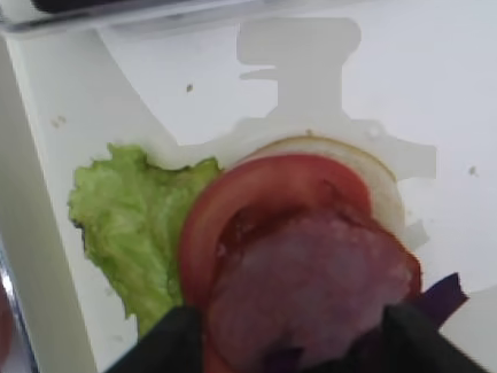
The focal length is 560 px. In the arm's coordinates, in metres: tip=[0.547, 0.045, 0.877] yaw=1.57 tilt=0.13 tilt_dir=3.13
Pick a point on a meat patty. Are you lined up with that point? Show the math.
Meat patty: at (313, 284)
Where the gripper would land: (290, 282)
Offset right in the image ≈ 0.007 m
Offset up in the image ≈ -0.001 m
Image right, in the arm's axes = (cos(yaw), sin(yaw)) = (cos(1.57), sin(1.57)) = (0.001, 1.000)
Image up, in the arm's axes = (-sin(yaw), cos(yaw)) = (-1.000, 0.001)
Move = offset right × image right + offset up × image up = 0.007 × (0.001, 1.000) + (-0.001) × (-1.000, 0.001) = (0.001, 0.007) m
Goal = tip + move = (0.547, 0.045) + (0.001, 0.007) = (0.548, 0.052) m
Distance to move = √(0.001² + 0.007²) = 0.007 m
Lined up (within 0.02 m)? 0.007 < 0.02, so yes
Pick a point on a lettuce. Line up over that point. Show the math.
Lettuce: at (130, 206)
Where the gripper would land: (290, 282)
Offset right in the image ≈ -0.053 m
Offset up in the image ≈ 0.015 m
Image right, in the arm's axes = (cos(yaw), sin(yaw)) = (cos(1.57), sin(1.57)) = (0.001, 1.000)
Image up, in the arm's axes = (-sin(yaw), cos(yaw)) = (-1.000, 0.001)
Move = offset right × image right + offset up × image up = -0.053 × (0.001, 1.000) + 0.015 × (-1.000, 0.001) = (-0.015, -0.053) m
Goal = tip + move = (0.547, 0.045) + (-0.015, -0.053) = (0.532, -0.008) m
Distance to move = √((-0.015)² + (-0.053)²) = 0.055 m
Lined up to begin with (within 0.02 m)? 0.055 ≥ 0.02, so no
